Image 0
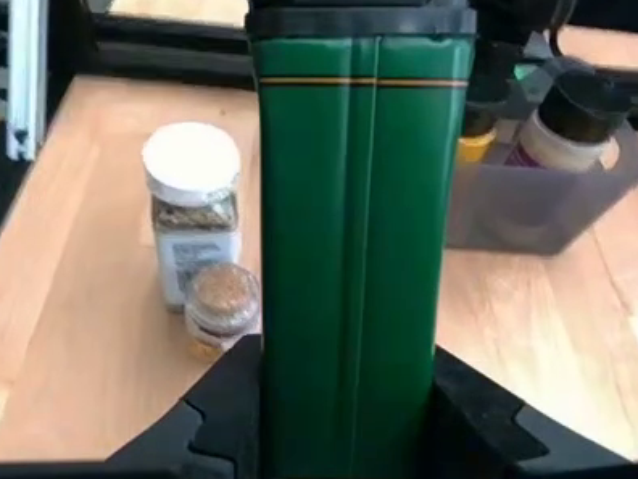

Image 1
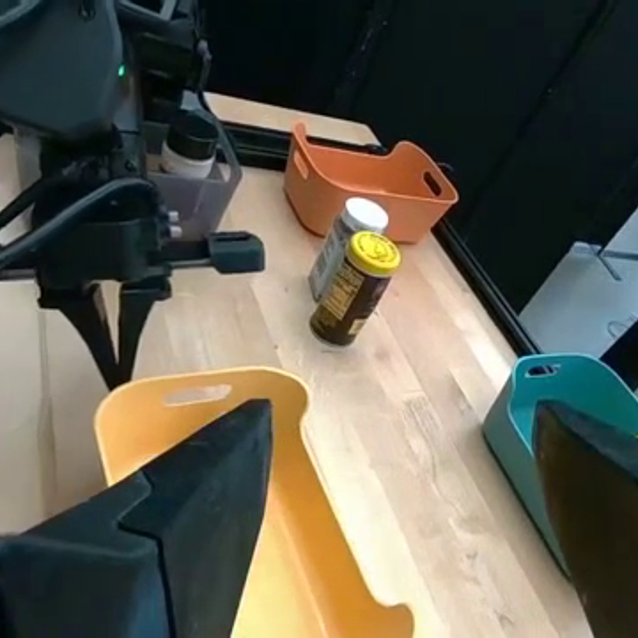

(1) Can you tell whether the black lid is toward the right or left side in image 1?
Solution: Left.
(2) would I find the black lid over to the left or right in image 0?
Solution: Right.
